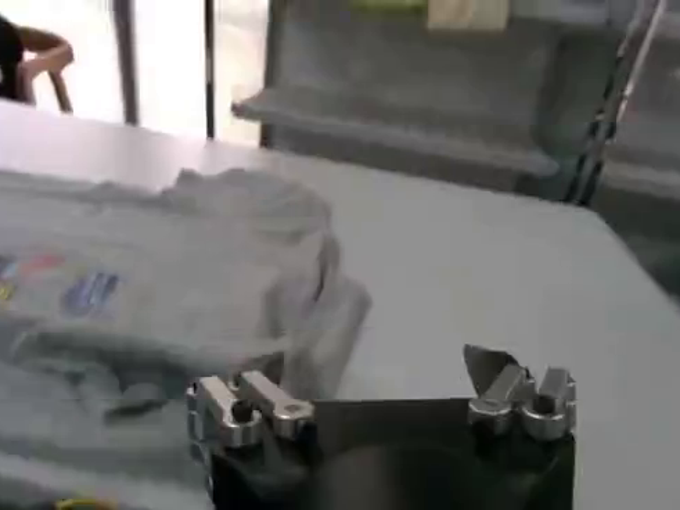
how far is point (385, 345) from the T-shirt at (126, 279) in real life 21.6cm
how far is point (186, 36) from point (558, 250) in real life 176.1cm
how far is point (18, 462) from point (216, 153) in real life 53.8cm
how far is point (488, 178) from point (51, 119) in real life 128.1cm
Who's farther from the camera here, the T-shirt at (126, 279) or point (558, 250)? Point (558, 250) is more distant.
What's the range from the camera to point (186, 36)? Approximately 183.2cm.
